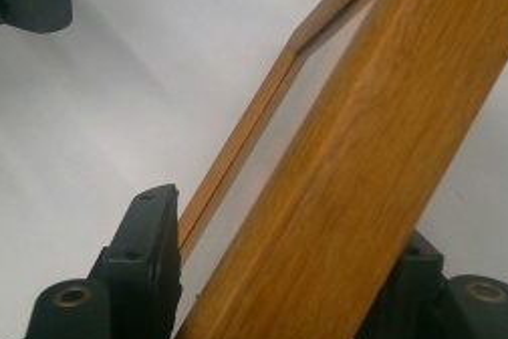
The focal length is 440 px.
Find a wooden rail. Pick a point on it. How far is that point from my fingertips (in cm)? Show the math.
Where the fingertips would meet: pixel (251, 212), depth ≈ 11.2 cm
Wooden rail: pixel (355, 178), depth ≈ 6.5 cm
Ahead = object depth - fingertip depth = 6.5 - 11.2 = -4.7 cm
Right of the fingertips ≈ 1.2 cm
Down from the fingertips ≈ -0.8 cm
Distance = sqrt(ahead^2 + right^2 + down^2) = sqrt((-4.7)^2 + 1.2^2 + (-0.8)^2) = 4.9 cm
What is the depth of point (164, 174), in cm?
19.6
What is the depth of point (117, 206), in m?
0.20
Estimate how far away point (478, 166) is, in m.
0.17
